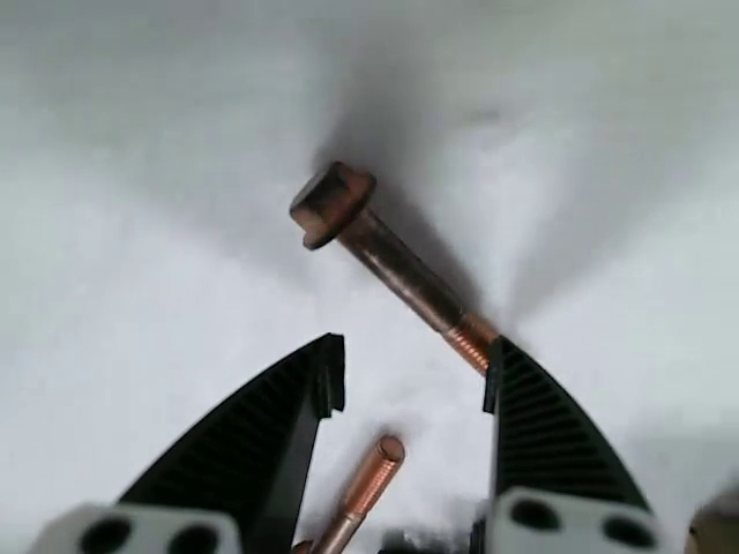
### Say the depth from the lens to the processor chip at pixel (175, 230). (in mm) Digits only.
not visible

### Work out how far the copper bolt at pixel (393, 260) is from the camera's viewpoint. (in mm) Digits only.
109

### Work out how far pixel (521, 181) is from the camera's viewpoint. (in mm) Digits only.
99

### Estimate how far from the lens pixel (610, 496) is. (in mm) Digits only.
78

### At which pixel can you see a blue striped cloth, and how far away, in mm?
no blue striped cloth in this image

